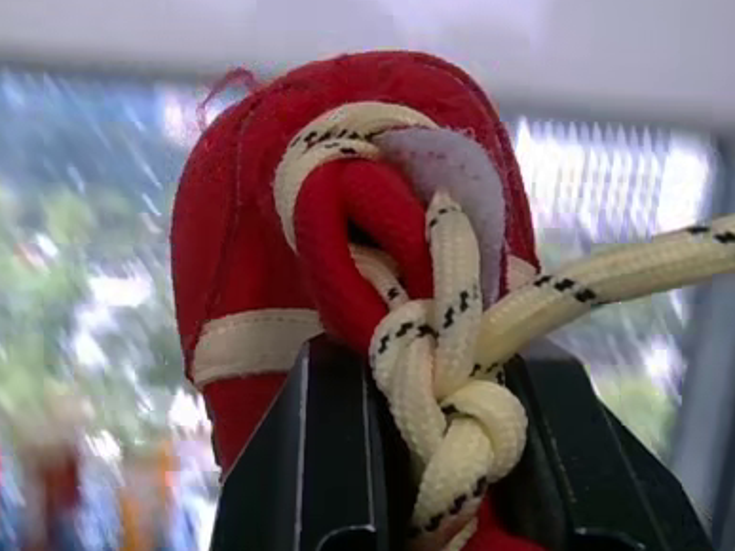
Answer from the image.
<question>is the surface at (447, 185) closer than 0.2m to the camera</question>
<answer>yes</answer>
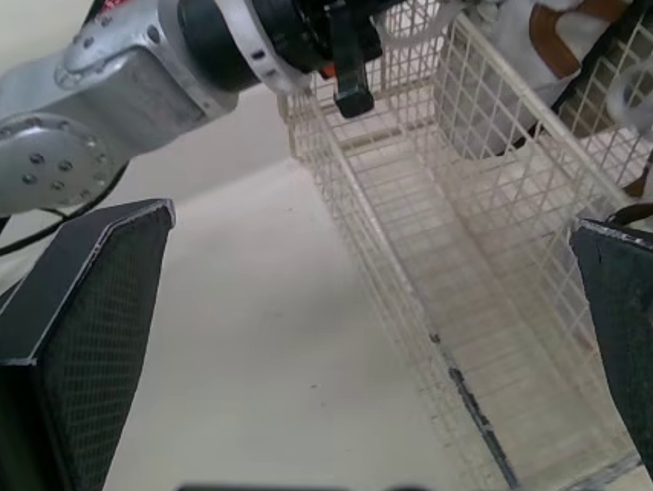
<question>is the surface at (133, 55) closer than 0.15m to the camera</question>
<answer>no</answer>
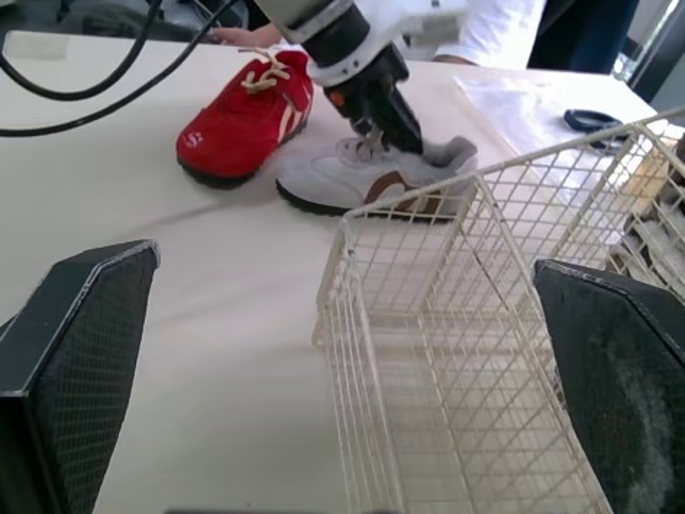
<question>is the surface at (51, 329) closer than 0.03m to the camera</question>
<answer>no</answer>
